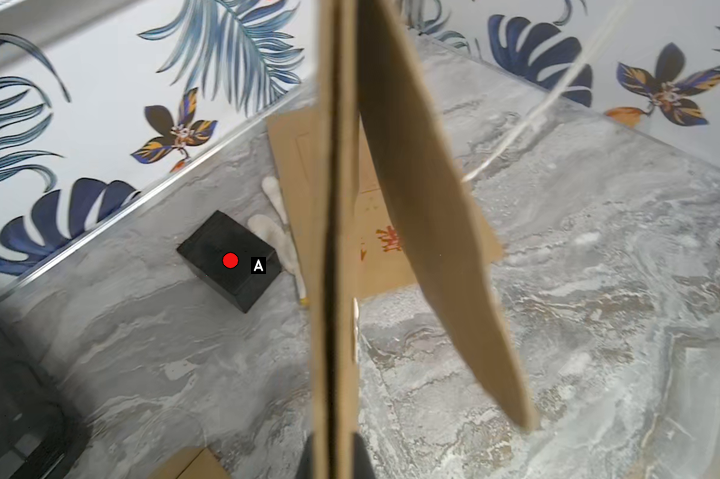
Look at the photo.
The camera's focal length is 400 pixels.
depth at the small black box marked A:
46.7cm.
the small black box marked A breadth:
7.5cm.
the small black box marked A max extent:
11.3cm.
